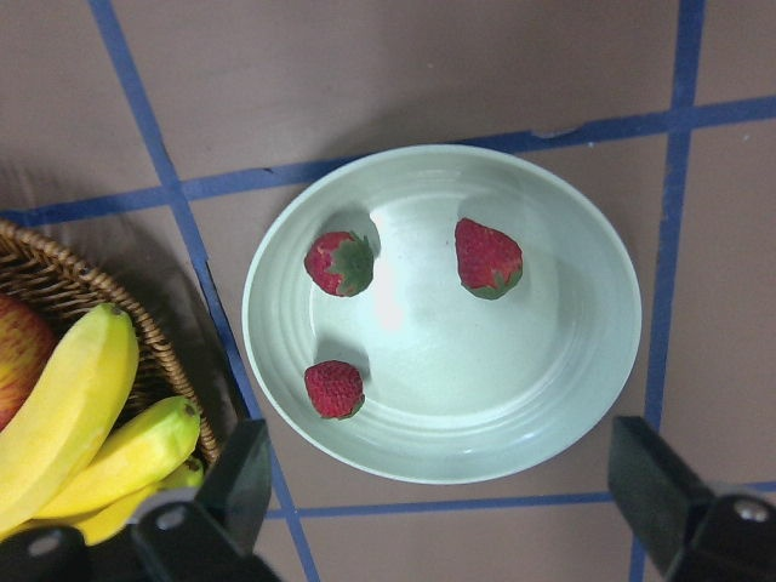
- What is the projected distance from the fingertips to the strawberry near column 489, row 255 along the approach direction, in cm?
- Still 10.2 centimetres.
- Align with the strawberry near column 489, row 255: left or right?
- Right, no doubt.
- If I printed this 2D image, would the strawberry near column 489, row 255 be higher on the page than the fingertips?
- Yes.
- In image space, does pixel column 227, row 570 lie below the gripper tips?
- Yes.
